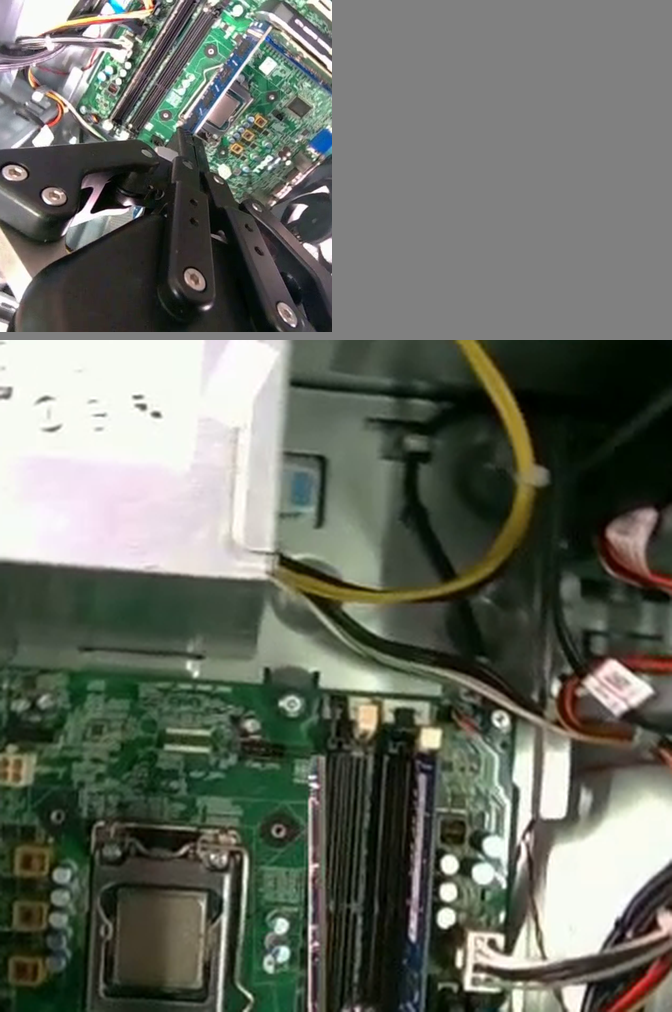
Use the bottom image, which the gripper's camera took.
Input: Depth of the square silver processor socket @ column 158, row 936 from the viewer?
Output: Depth: 27.3 centimeters.
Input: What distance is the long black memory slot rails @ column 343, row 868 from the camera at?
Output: It's roughly 28.3 centimeters from the lens.
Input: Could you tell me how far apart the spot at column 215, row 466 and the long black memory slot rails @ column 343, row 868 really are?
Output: Looks like 16.9 centimeters.
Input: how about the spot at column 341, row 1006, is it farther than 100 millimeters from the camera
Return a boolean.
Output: True
